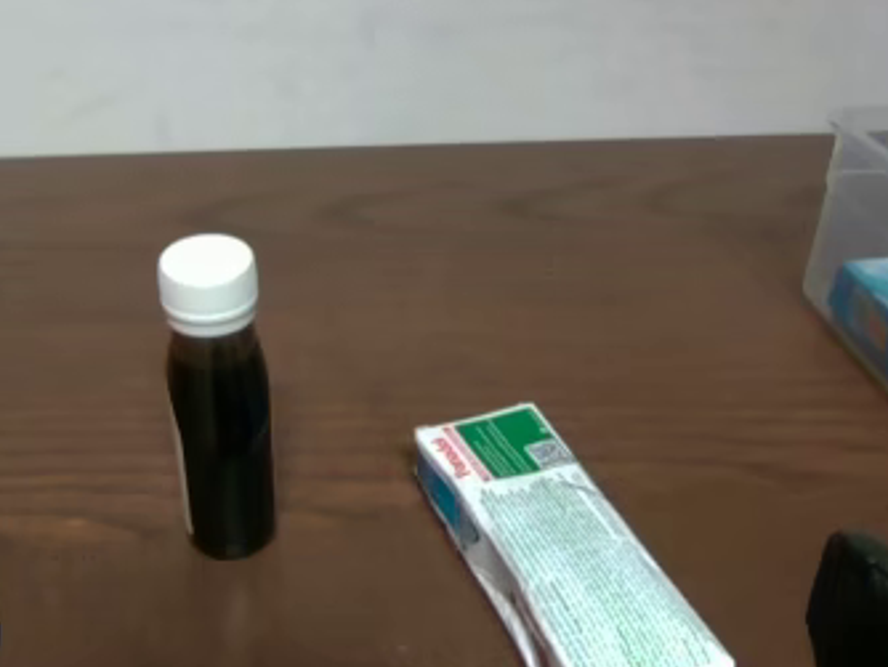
Would the horizontal pixel coordinate of the centre be larger than that of the small dark bottle at (206, 269)? Answer in JSON.

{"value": "yes"}

Which way should a virtual pan shift the view, right or left, so that the small dark bottle at (206, 269) drifts toward the edge? Answer in JSON.

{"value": "right"}

